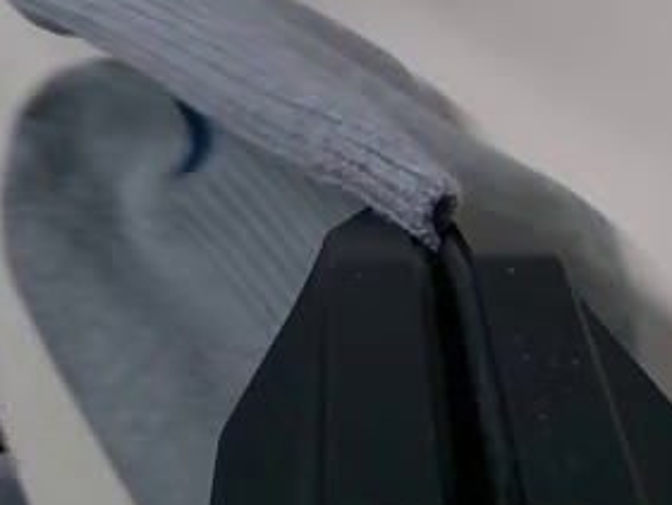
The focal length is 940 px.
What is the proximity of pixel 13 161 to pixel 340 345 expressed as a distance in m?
0.191

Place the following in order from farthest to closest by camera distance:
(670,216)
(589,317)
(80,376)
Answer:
1. (80,376)
2. (670,216)
3. (589,317)

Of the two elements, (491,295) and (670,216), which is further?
(670,216)

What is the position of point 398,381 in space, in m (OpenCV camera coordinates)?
(0.004, 0.009, 0.068)

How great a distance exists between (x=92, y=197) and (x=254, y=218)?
5.3cm

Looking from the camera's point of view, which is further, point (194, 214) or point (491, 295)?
point (194, 214)

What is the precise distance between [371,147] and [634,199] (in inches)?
3.46

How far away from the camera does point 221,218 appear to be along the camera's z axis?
19.2 centimetres

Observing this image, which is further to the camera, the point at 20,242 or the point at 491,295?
the point at 20,242

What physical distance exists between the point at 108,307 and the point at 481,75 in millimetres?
93

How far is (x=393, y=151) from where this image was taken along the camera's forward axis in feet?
0.306

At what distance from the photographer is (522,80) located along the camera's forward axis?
0.186m

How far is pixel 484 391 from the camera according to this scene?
0.223ft

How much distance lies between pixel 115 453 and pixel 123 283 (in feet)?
0.113

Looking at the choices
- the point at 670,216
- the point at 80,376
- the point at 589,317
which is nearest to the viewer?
the point at 589,317

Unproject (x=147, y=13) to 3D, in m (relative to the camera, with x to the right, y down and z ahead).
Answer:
(-0.025, -0.031, 0.120)

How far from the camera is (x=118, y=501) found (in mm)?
191

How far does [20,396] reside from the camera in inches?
8.37

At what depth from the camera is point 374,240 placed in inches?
3.24

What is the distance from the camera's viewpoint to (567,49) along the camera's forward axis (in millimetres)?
184

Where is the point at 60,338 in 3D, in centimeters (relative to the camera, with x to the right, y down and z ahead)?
(-6.0, 1.8, 20.9)

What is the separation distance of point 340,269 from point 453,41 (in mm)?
130

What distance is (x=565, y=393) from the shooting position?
6.7 centimetres
